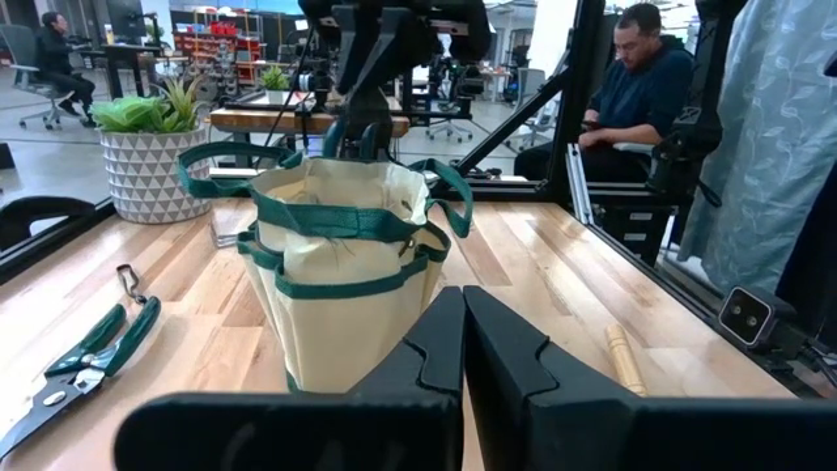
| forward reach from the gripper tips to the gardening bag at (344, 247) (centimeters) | 13.7 |
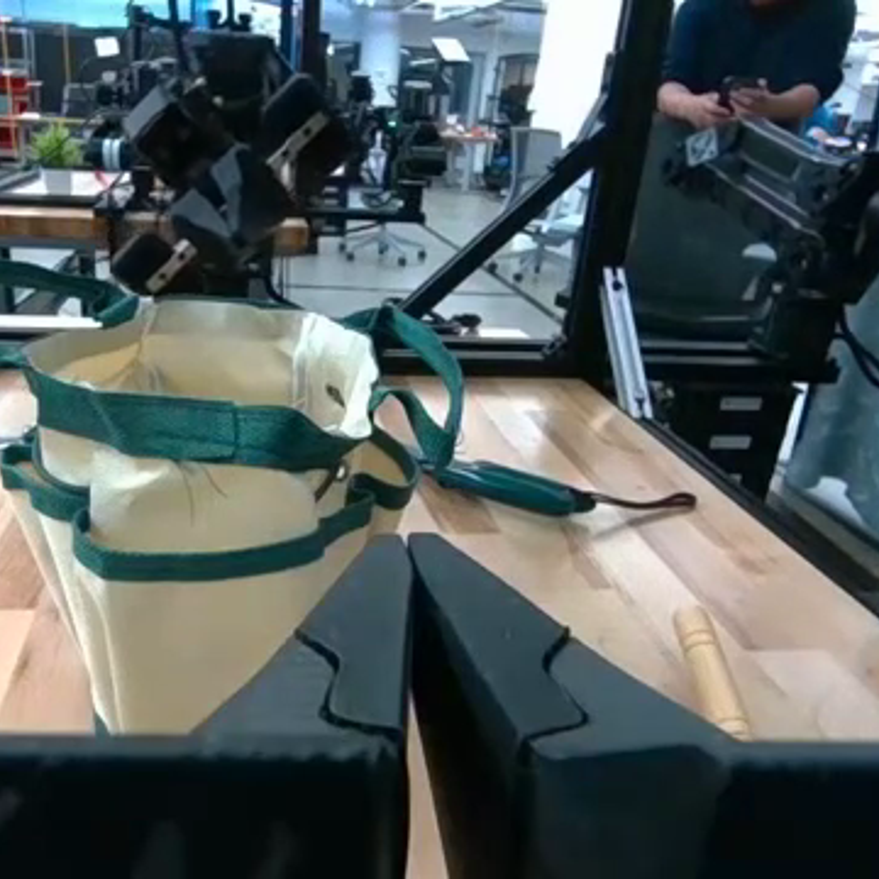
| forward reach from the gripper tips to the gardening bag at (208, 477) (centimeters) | 7.1 |
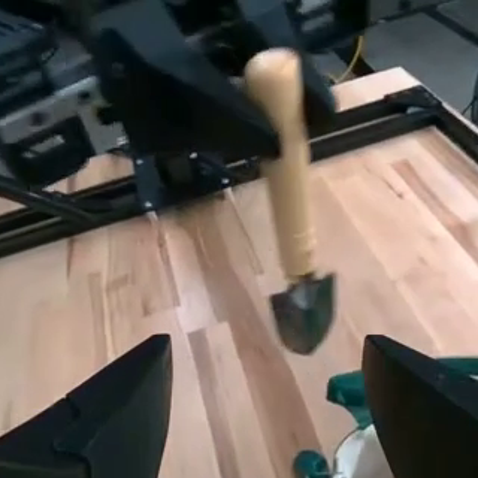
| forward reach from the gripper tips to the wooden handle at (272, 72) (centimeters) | 6.2 |
